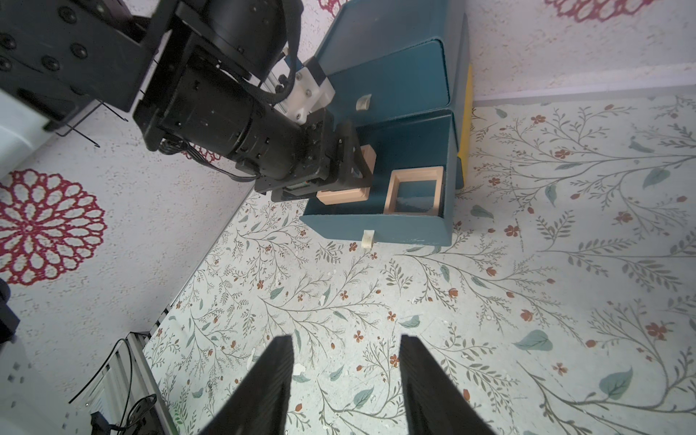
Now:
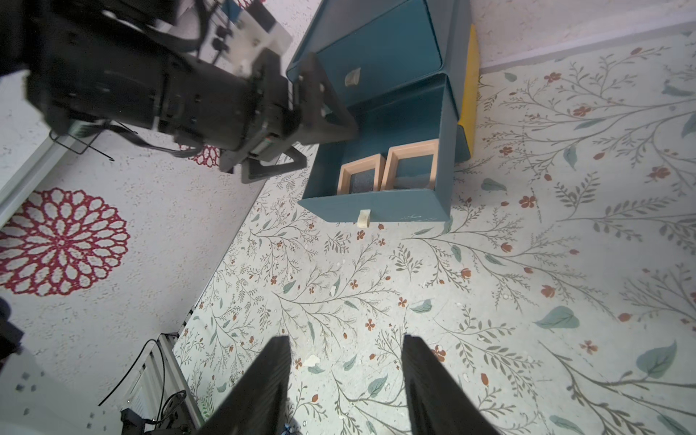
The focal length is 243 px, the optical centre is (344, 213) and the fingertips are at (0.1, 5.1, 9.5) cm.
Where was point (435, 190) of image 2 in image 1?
[444, 218]
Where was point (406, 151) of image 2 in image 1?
[408, 175]
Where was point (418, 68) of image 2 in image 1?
[426, 102]
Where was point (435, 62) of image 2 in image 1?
[443, 100]
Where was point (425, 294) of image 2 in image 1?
[413, 310]
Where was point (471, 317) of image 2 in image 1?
[456, 335]
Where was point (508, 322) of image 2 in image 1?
[490, 342]
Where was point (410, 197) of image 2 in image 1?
[418, 222]
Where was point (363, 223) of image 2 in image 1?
[367, 243]
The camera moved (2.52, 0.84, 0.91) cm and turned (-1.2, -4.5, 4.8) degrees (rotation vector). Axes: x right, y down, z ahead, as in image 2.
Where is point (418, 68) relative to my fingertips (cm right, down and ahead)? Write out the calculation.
In image 1: (426, 102)
Lens distortion: small
With the camera's turn undone = (426, 102) rotated by (1.2, 4.5, -4.8) degrees = (439, 85)
Disparity in x = 439 - 418 = 21 px
Pixels from centre = 439 - 344 = 95 px
Depth = (focal length × move right - pixels from centre × move ahead) / disparity = (243 × 2.52 - 95 × 0.91) / 21 = (612.36 - 86.45) / 21 = 525.91 / 21 = 25.0 cm
Right of the camera ≈ 7.5 cm
Down from the camera ≈ -13.9 cm
From the fingertips = (right, down, depth) - fingertips = (7.5, -13.9, 25.0) - (0.1, 5.1, 9.5) = (7.4, -19.0, 15.5) cm
Between the fingers? no
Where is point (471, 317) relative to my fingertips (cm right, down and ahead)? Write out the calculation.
In image 1: (456, 335)
Lens distortion: small
With the camera's turn undone = (456, 335) rotated by (1.2, 4.5, -4.8) degrees = (489, 323)
Disparity in x = 489 - 471 = 18 px
Pixels from centre = 489 - 344 = 145 px
Depth = (focal length × move right - pixels from centre × move ahead) / disparity = (243 × 2.52 - 145 × 0.91) / 18 = (612.36 - 131.95) / 18 = 480.41 / 18 = 26.7 cm
Right of the camera ≈ 13.9 cm
Down from the camera ≈ 10.7 cm
From the fingertips = (right, down, depth) - fingertips = (13.9, 10.7, 26.7) - (0.1, 5.1, 9.5) = (13.8, 5.6, 17.2) cm
Between the fingers? no
